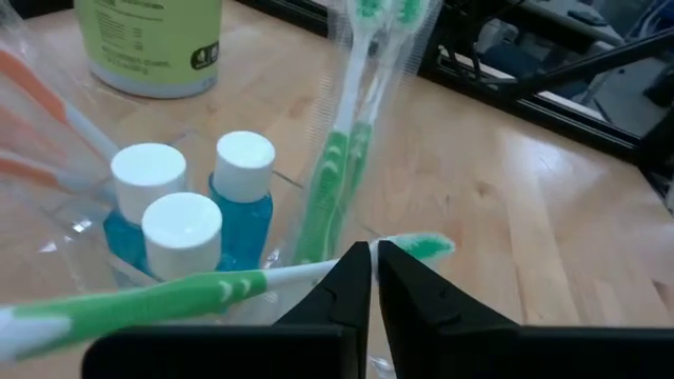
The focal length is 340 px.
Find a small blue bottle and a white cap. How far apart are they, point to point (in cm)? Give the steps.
Small blue bottle: pixel (239, 179), depth ≈ 12.8 cm
White cap: pixel (246, 154), depth ≈ 12.9 cm
Gap across the image ≈ 1.0 cm
Depth gap = 12.9 - 12.8 = 0.1 cm
Straight-line distance = √(gap across the image² + depth gap²) = √(1.0² + 0.1²) = 1.0 cm
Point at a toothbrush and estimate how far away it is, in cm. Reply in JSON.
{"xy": [326, 195], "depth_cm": 12.4}
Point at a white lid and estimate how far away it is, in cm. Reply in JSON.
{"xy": [149, 166], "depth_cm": 11.4}
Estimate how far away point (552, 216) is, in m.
0.332
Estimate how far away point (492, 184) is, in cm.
34.1
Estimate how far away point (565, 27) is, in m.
0.854
